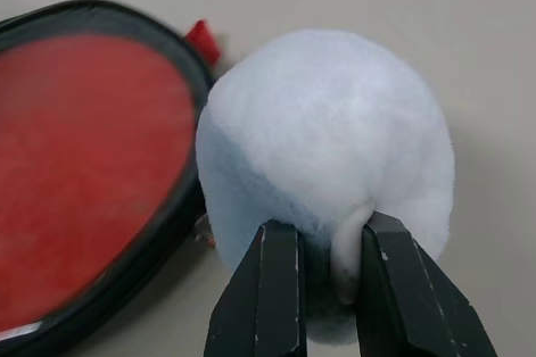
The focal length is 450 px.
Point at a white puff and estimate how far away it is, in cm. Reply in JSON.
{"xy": [326, 158], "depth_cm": 8.4}
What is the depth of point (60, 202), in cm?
18.9
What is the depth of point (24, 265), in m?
0.17
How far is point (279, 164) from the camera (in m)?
0.09
